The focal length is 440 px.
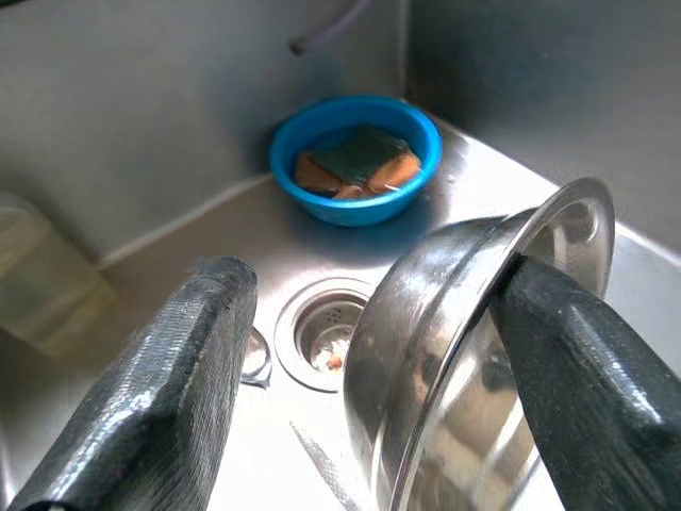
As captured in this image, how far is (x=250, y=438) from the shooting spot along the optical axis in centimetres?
30.2

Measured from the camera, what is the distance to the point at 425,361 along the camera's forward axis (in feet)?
0.282

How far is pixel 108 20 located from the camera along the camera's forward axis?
0.968 ft

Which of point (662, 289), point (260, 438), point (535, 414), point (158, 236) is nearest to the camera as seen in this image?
point (535, 414)

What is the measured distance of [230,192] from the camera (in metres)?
0.444

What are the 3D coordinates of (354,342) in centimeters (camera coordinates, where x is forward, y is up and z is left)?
(11.5, -2.4, -0.3)

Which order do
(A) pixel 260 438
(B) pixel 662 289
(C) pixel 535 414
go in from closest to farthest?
1. (C) pixel 535 414
2. (A) pixel 260 438
3. (B) pixel 662 289

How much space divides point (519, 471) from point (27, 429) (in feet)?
1.123

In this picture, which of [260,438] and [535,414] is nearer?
[535,414]

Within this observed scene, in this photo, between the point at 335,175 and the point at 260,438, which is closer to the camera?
the point at 260,438

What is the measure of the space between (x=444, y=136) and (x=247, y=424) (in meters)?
0.352

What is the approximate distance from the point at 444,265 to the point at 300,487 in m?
0.240

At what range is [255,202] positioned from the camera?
1.445 feet

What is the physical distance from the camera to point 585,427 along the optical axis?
0.211 feet

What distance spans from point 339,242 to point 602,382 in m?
0.347

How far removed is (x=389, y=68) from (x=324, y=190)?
18.0cm

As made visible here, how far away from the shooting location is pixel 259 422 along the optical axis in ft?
1.010

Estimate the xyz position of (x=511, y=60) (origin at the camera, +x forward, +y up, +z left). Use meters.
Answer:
(0.369, 0.170, -0.146)

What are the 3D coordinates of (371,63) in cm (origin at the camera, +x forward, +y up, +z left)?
(46.5, 21.0, -3.0)

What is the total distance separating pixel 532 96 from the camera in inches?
14.66

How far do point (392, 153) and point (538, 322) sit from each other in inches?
14.69

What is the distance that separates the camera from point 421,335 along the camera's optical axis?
90 mm

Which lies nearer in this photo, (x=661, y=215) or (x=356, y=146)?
(x=661, y=215)
